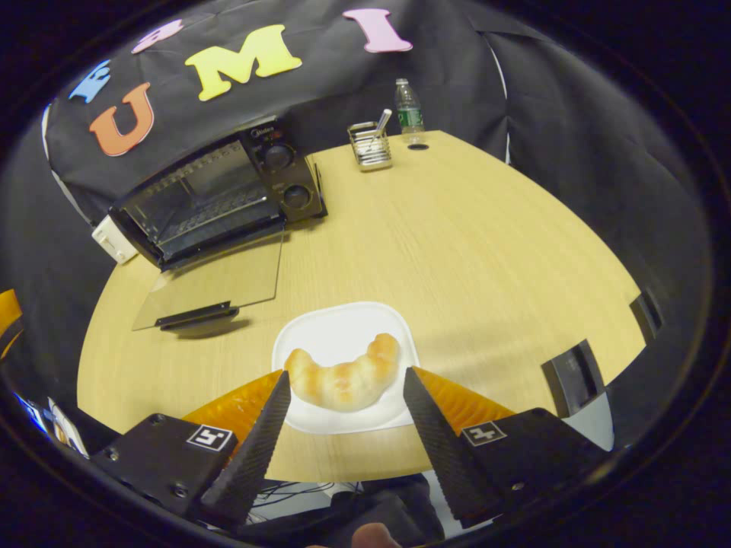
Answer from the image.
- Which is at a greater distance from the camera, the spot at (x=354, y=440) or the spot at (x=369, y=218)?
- The spot at (x=369, y=218).
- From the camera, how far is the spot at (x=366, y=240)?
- 0.336 m.
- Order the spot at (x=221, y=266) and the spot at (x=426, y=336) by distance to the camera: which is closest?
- The spot at (x=426, y=336).
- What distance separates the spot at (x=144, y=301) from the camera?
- 0.351 m.
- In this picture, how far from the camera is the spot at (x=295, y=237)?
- 0.374 m.
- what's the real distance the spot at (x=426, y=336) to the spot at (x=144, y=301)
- 0.532 m.
